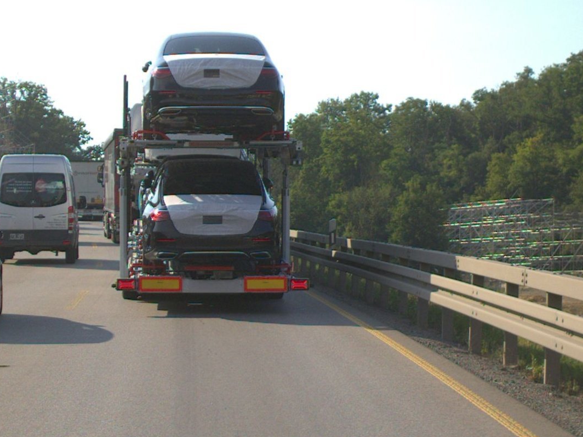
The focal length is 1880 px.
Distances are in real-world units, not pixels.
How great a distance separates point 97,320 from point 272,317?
220cm

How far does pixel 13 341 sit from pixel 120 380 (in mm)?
4060

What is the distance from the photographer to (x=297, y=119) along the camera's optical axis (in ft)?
81.7

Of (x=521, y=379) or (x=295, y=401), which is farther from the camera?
(x=521, y=379)

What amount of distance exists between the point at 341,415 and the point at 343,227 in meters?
20.7

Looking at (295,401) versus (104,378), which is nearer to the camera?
(295,401)

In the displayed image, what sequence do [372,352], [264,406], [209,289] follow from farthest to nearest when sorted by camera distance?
[209,289], [372,352], [264,406]

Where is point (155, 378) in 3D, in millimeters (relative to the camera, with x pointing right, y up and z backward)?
(-1123, -1313, -15511)

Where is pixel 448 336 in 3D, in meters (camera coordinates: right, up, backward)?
(1.80, -1.34, -21.52)

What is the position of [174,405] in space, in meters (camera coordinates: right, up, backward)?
(-0.84, -1.33, -13.43)

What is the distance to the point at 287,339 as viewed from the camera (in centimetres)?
1993

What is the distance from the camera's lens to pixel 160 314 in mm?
24090

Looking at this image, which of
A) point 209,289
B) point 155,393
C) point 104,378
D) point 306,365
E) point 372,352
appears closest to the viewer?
point 155,393

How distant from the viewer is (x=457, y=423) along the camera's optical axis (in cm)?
1251

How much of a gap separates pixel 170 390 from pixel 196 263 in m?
11.4

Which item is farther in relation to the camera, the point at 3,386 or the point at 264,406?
the point at 3,386

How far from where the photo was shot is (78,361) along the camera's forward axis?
56.2 ft

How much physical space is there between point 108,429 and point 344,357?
5877 millimetres

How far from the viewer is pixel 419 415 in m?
13.1

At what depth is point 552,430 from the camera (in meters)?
12.2

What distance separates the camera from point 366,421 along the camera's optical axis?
12.7 metres

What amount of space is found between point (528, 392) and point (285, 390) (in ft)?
6.33

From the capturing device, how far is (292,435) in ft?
38.8
